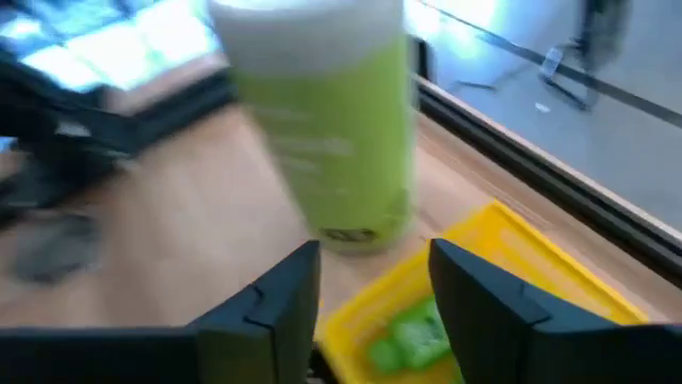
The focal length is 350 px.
1. Compute the depth of the green bottle located at (x=410, y=340) in camera coordinates.
0.199 m.
2. Sideways adjustment for the green bottle located at (x=410, y=340)?
Right 0.025 m.
3. Is the green bottle located at (x=410, y=340) higher or lower than the gripper's aim point in the wrist camera, and by what distance?
Down 0.094 m.
